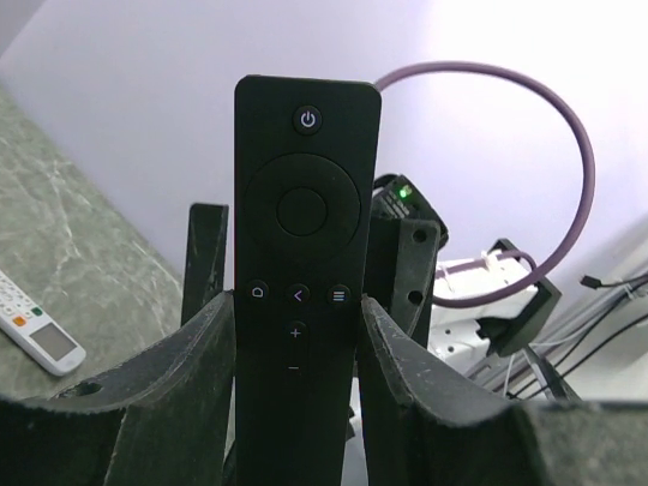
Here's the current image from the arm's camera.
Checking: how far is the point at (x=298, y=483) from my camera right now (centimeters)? 16.1 cm
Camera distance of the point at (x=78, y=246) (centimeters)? 64.1 cm
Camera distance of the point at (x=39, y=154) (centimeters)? 73.1 cm
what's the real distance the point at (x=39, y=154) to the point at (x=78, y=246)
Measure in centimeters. 20.3 cm
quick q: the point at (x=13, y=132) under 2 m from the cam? yep
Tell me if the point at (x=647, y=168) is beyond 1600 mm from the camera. nope
